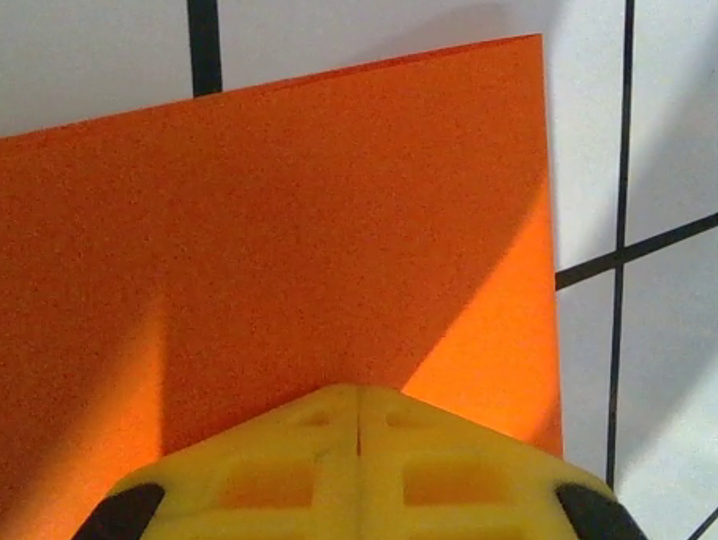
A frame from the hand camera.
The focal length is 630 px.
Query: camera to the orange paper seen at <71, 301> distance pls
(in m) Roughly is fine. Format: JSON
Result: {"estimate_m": 0.06}
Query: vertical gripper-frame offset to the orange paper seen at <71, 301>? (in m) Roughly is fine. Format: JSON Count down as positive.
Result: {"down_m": -0.03}
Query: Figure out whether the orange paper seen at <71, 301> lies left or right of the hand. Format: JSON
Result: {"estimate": "left"}
